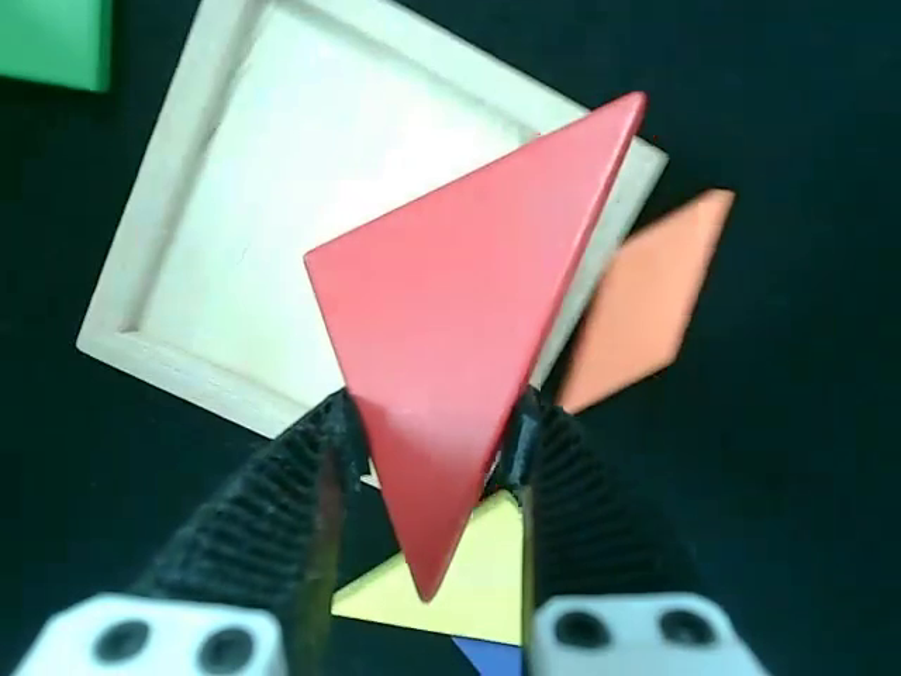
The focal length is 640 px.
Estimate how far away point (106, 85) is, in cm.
17.2
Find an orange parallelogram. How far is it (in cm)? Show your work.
Location: (649, 303)
Opposite edges: (599, 281), (691, 317)
Apparent size = √((691 − 599)² + (317 − 281)²) = 99 px
Physical size ≈ 2.9 cm
Depth = focal length × physical size / apparent size = 640 × 2.9 / 99 = 18.7 cm
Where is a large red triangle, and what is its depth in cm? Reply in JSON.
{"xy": [465, 330], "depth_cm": 12.0}
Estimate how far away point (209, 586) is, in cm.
8.2
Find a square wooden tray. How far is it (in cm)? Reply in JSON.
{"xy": [169, 361], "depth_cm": 18.4}
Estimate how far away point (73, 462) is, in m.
0.196
